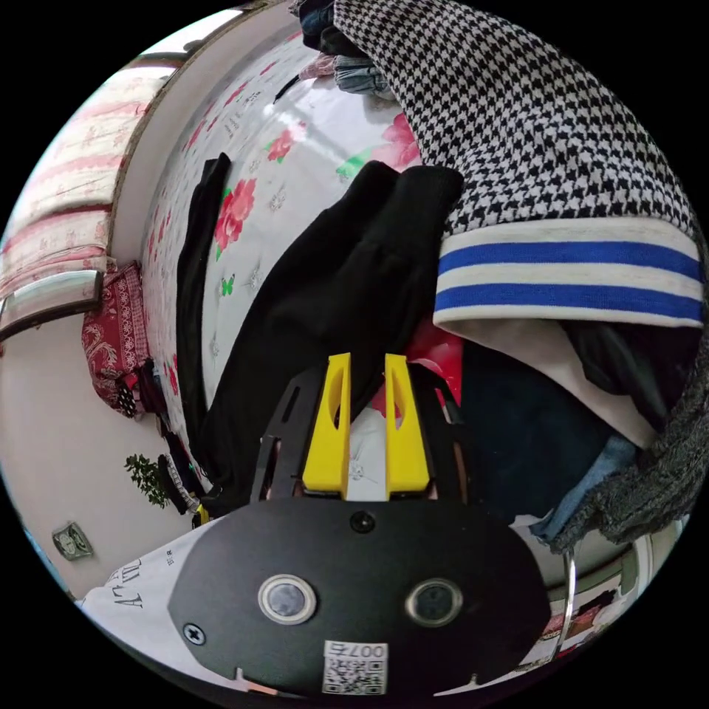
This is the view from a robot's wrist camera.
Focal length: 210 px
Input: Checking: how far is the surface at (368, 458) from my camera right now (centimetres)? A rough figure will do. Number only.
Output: 24
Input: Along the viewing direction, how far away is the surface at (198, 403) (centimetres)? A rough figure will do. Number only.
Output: 49
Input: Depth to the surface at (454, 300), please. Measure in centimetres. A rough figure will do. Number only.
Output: 12
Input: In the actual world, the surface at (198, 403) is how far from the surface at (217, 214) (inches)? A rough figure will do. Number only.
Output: 19
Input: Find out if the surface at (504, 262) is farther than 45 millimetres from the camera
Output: yes
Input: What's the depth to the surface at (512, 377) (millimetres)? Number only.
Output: 147
